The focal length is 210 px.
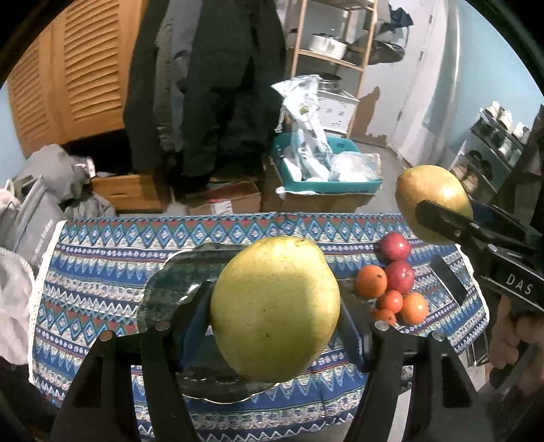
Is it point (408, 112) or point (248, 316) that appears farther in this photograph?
point (408, 112)

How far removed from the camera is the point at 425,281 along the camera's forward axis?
397mm

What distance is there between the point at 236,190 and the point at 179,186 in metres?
0.254

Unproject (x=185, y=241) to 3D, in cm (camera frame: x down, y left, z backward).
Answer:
(2.3, 15.8, -36.6)

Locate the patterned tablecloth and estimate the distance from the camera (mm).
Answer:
(101, 272), 298 mm

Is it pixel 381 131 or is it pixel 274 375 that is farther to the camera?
pixel 381 131

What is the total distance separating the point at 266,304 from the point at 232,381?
251mm

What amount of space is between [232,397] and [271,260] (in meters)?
0.261

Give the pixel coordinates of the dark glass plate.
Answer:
[177, 272]

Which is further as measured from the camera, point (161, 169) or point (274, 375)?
point (161, 169)

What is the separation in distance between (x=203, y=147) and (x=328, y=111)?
0.508 meters

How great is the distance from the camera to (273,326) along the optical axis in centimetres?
7.7

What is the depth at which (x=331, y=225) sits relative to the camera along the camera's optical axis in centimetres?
43.0

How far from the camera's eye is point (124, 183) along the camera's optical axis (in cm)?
67.7

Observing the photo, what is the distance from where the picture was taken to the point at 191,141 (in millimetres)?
487

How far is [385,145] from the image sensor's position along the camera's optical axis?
1.732 m

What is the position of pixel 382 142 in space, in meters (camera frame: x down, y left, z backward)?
(-0.846, -1.096, -1.707)

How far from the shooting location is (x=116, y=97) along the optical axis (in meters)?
0.419

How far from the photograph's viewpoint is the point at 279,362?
77 millimetres
